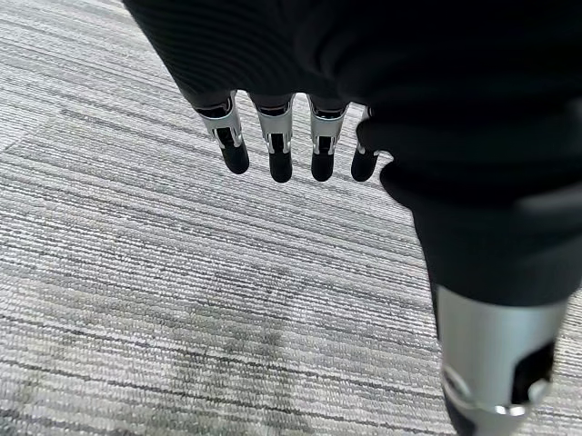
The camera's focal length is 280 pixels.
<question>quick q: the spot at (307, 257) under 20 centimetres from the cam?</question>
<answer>No.</answer>
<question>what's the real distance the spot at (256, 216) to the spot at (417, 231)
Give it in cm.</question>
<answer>Roughly 25 centimetres.</answer>
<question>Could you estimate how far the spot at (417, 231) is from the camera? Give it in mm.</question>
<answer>Roughly 68 millimetres.</answer>
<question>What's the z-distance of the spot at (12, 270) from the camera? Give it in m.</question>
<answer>Roughly 0.21 metres.</answer>
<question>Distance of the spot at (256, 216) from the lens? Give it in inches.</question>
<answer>Roughly 12 inches.</answer>
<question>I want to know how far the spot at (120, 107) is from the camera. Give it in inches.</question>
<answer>Roughly 15 inches.</answer>
